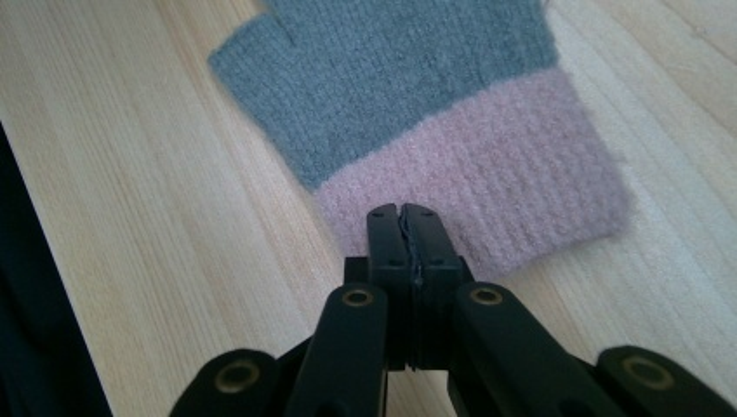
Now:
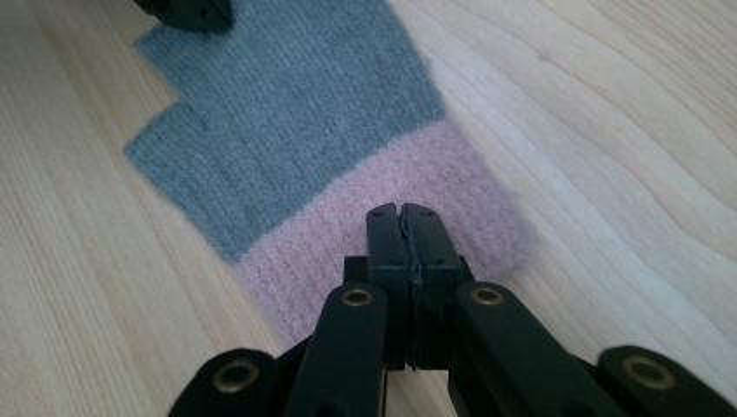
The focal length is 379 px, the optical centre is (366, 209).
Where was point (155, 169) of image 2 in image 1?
[238, 83]
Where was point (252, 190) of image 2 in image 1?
[339, 117]
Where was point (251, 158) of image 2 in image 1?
[340, 84]
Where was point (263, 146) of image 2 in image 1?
[354, 72]
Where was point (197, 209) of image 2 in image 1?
[279, 130]
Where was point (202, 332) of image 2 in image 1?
[274, 253]
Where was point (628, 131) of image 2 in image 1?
out of view
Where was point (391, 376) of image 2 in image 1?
hidden
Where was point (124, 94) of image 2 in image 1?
out of view
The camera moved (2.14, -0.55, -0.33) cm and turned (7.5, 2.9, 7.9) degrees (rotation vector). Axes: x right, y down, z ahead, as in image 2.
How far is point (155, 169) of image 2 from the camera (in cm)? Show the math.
Same point in image 1: (238, 83)
Lens distortion: small
Without the rotation = (238, 83) rotated by (-7.5, -2.9, -7.9) degrees = (208, 154)
Parallax in x = 208 - 155 = 53 px
Pixels from centre = 208 - 366 = -158 px
Depth = (focal length · move right - pixels from centre · move ahead) / parallax = (379 · 2.14 - (-158) · (-0.33)) / 53 = (811.06 - 52.14) / 53 = 758.92 / 53 = 14.3 cm
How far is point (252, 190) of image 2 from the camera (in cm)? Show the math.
Same point in image 1: (339, 117)
Lens distortion: small
Without the rotation = (339, 117) rotated by (-7.5, -2.9, -7.9) degrees = (312, 173)
Parallax in x = 312 - 252 = 60 px
Pixels from centre = 312 - 366 = -54 px
Depth = (focal length · move right - pixels from centre · move ahead) / parallax = (379 · 2.14 - (-54) · (-0.33)) / 60 = (811.06 - 17.82) / 60 = 793.24 / 60 = 13.2 cm
